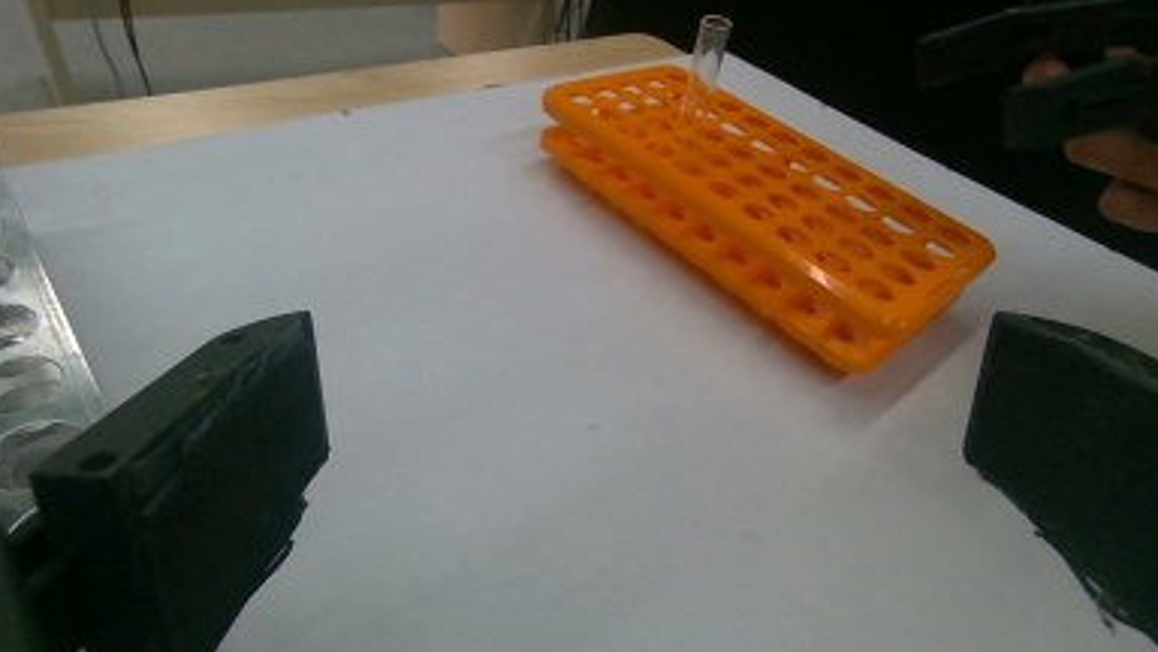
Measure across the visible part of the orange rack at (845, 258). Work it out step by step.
Real size ≈ 24.3 cm
Edges: (546, 90), (932, 315)
Size in pixels = √((932 - 546)² + (315 - 90)²) = 447 px
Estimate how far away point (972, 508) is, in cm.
27.2
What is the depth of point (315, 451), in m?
0.09
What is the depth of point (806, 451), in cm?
28.0
